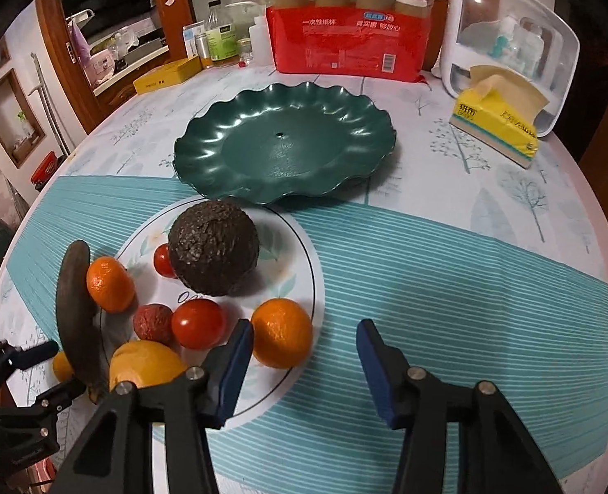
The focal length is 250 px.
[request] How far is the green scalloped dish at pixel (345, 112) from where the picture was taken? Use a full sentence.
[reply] In camera coordinates, the green scalloped dish at pixel (345, 112) has a depth of 276mm.
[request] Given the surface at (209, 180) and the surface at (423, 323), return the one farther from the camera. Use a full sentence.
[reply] As for the surface at (209, 180) and the surface at (423, 323), the farther away is the surface at (209, 180).
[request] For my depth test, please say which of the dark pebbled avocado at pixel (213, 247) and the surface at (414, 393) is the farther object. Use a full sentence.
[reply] Of the dark pebbled avocado at pixel (213, 247) and the surface at (414, 393), the more remote from the camera is the dark pebbled avocado at pixel (213, 247).
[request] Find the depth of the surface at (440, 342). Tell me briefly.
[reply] The depth of the surface at (440, 342) is 142mm.
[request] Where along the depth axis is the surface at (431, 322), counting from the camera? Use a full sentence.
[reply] The distance between the lens and the surface at (431, 322) is 150mm.
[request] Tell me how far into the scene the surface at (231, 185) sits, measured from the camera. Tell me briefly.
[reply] From the lens, the surface at (231, 185) is about 213mm away.
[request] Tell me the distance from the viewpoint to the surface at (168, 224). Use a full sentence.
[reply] In this image, the depth of the surface at (168, 224) is roughly 210mm.
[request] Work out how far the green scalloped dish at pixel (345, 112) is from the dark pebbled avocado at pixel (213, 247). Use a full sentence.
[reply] As the crow flies, the green scalloped dish at pixel (345, 112) to the dark pebbled avocado at pixel (213, 247) is 241mm.
